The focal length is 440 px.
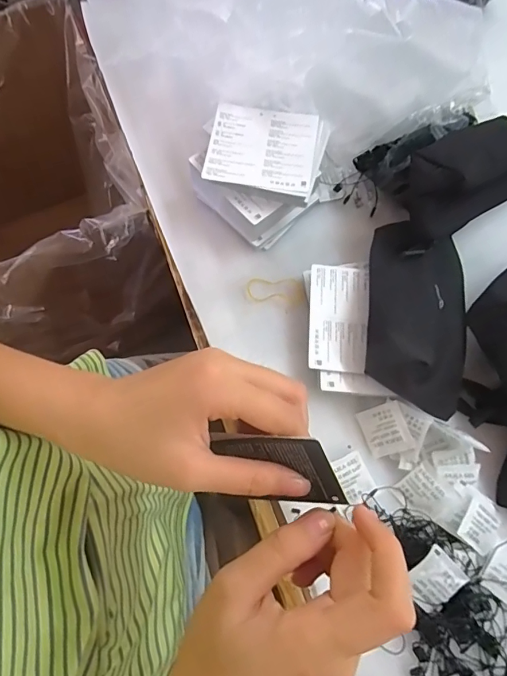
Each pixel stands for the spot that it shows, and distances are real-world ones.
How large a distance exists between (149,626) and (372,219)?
42.1cm

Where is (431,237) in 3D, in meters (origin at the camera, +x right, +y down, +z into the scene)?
(0.159, -0.091, 0.402)

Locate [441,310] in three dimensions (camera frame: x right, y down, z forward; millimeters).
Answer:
(161, -24, 390)

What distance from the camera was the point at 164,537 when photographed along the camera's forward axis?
0.393 metres

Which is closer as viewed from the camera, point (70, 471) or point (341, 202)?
point (70, 471)

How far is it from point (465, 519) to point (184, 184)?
0.411m

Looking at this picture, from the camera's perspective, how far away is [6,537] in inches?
10.51

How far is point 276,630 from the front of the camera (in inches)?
7.62

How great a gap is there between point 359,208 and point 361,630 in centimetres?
39.0

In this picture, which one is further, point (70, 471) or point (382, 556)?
point (70, 471)

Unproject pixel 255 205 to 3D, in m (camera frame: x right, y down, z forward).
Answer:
(0.002, -0.128, 0.422)

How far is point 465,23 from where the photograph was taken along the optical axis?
42.6 cm

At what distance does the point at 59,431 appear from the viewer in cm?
24.8

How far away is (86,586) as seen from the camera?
0.944ft

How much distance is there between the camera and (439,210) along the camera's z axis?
0.402m

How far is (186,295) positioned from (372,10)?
299mm

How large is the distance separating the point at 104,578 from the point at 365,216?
401 mm

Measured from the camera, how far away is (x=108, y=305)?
2.473 feet

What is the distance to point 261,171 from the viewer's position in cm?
40.5

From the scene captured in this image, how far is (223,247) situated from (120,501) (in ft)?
0.838

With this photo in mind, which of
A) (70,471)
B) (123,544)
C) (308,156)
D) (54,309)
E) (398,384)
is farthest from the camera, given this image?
(54,309)

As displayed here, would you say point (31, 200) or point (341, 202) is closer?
point (341, 202)

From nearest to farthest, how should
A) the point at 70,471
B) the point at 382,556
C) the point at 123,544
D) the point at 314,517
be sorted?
the point at 382,556, the point at 314,517, the point at 70,471, the point at 123,544
